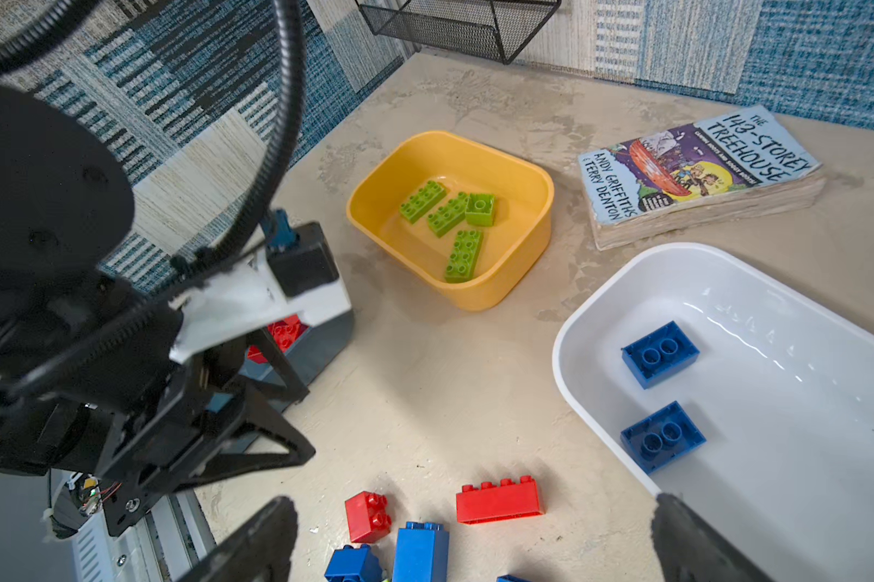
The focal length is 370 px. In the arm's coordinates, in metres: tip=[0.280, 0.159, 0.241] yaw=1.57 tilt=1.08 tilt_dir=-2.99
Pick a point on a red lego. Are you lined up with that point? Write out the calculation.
Red lego: pixel (500, 502)
Spot straight below the gripper: (559, 563)
Offset right in the picture ≈ -0.039 m
Offset up in the picture ≈ 0.037 m
Picture right, in the arm's axes = (cos(yaw), sin(yaw)) = (cos(1.57), sin(1.57)) = (0.001, 1.000)
Picture up, in the arm's axes = (-sin(yaw), cos(yaw)) = (-1.000, 0.001)
Move = offset right × picture right + offset up × picture up = -0.039 × (0.001, 1.000) + 0.037 × (-1.000, 0.001) = (-0.037, -0.039) m
Goal = tip + move = (0.280, 0.159) + (-0.037, -0.039) = (0.243, 0.120) m
Length of the move = √((-0.037)² + (-0.039)²) = 0.054 m
Lined up (within 0.02 m)? 0.054 ≥ 0.02, so no
